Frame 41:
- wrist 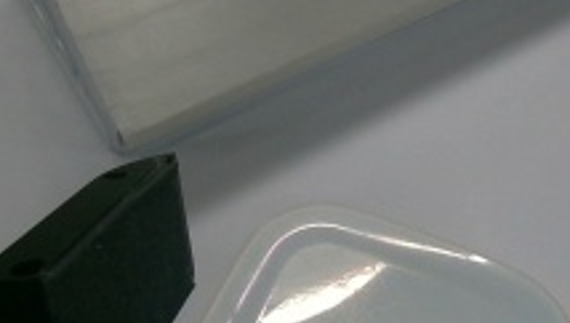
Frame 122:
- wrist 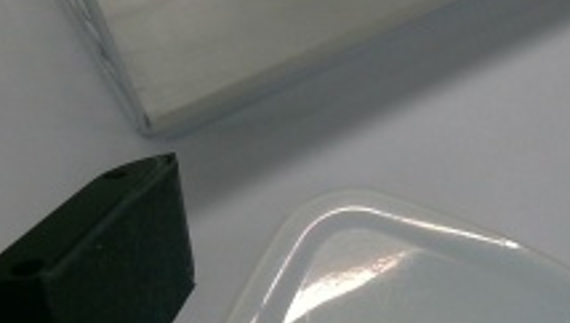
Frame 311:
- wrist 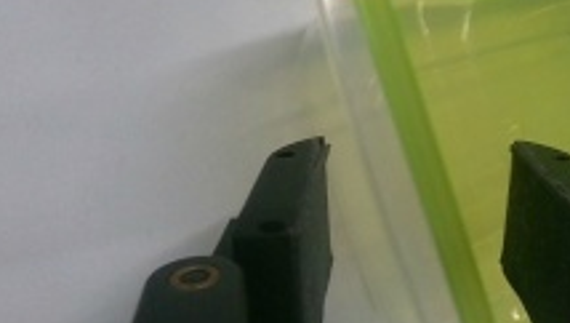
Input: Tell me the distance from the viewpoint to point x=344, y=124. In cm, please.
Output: 14.8 centimetres
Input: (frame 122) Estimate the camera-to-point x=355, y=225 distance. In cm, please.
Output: 25.2 centimetres
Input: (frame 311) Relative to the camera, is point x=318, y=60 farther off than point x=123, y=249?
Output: yep
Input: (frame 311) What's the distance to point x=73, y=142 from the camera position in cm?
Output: 12.1 centimetres
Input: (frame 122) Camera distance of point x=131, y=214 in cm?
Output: 8.8 centimetres
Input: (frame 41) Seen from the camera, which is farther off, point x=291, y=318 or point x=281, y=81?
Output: point x=281, y=81
